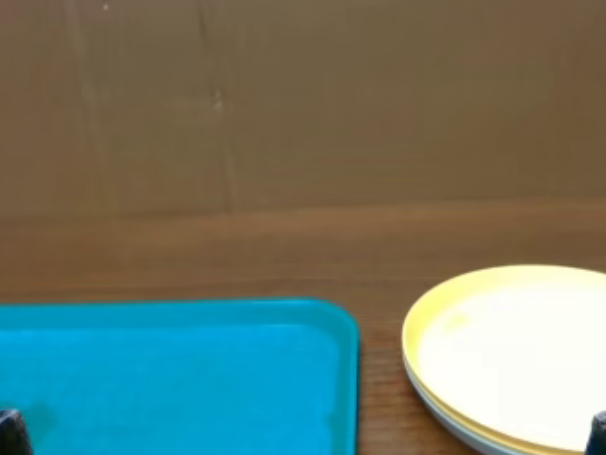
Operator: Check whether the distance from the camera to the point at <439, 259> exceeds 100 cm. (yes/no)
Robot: No
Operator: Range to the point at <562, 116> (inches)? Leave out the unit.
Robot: 22.8
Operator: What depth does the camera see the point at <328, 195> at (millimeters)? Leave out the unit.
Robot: 645
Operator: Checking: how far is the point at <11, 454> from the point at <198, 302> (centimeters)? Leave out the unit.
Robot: 36.7
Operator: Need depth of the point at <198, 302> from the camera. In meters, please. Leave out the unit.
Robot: 0.453
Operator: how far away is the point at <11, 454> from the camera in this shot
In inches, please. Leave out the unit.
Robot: 3.5
